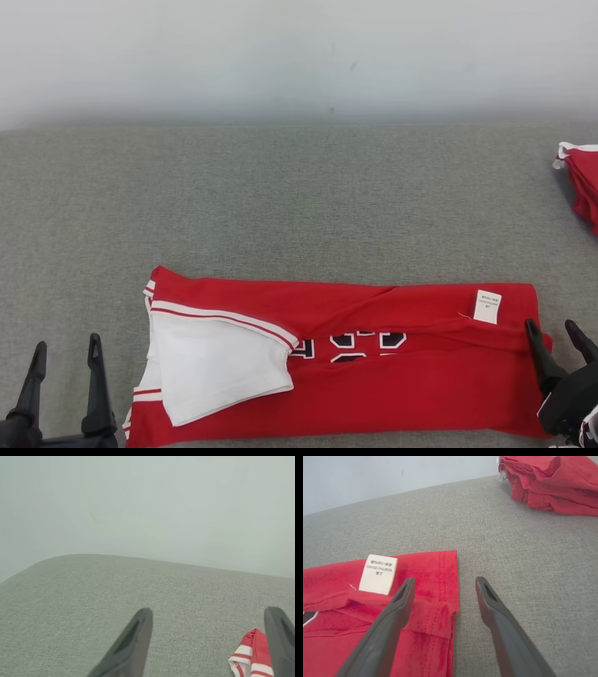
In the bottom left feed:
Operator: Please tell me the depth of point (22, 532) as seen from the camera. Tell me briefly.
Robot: About 74.3 centimeters.
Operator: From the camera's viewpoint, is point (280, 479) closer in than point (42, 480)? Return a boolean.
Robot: True
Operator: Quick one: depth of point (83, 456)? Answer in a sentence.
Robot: It's 63.6 centimeters away.
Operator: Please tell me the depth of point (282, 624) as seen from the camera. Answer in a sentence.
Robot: I'd estimate 8.6 centimeters.
